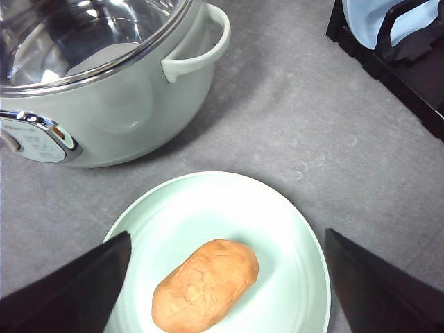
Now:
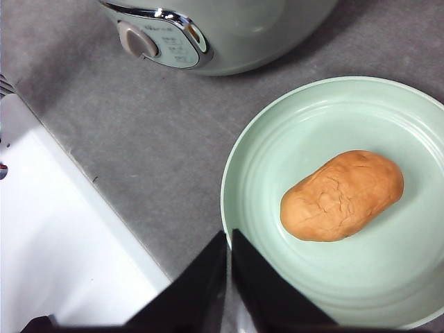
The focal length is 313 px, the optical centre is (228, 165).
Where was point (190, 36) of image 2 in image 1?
[55, 136]
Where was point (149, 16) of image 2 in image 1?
[10, 117]
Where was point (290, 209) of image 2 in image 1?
[159, 305]
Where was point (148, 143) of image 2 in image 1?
[5, 240]
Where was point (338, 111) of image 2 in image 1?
[204, 200]
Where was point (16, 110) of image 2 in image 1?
out of view
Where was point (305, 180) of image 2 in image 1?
[173, 273]
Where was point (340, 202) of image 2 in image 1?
[204, 293]
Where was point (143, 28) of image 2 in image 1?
[2, 126]
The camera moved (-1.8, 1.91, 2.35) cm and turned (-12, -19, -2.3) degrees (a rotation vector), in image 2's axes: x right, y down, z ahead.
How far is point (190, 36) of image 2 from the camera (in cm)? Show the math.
Match in image 1: (55, 136)
Lens distortion: small
Corrected for the turn = (55, 136) rotated by (12, 19, 2.3) degrees = (172, 70)
Disparity in y = 70 - 36 = 34 px
Pixels from centre = 70 - 165 = -95 px
Depth = (focal length * move down - pixels from centre * move ahead) / disparity = (313 * 1.91 - (-95) * 2.35) / 34 = (597.83 - (-223.25)) / 34 = 821.08 / 34 = 24.1 cm
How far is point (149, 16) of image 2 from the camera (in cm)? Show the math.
Match in image 1: (10, 117)
Lens distortion: small
Corrected for the turn = (10, 117) rotated by (12, 19, 2.3) degrees = (135, 53)
Disparity in y = 53 - 16 = 37 px
Pixels from centre = 53 - 165 = -112 px
Depth = (focal length * move down - pixels from centre * move ahead) / disparity = (313 * 1.91 - (-112) * 2.35) / 37 = (597.83 - (-263.2)) / 37 = 861.03 / 37 = 23.3 cm
